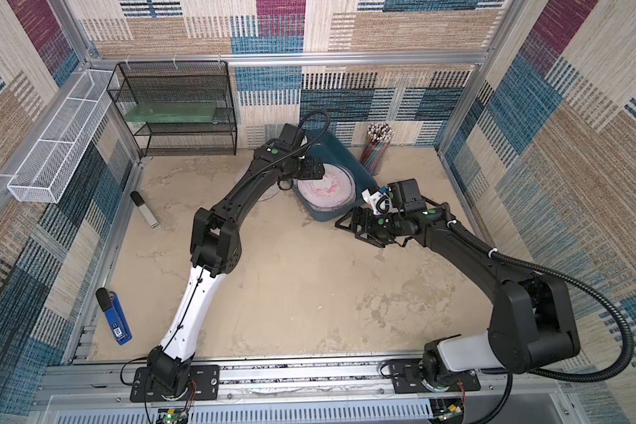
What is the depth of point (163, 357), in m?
0.65
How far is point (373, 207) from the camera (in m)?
0.80
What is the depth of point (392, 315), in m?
0.85
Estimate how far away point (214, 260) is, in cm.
64.0
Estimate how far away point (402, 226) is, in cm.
69.0
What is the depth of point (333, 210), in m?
1.03
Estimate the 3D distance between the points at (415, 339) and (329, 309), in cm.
22.4
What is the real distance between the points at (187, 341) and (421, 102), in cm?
102.8
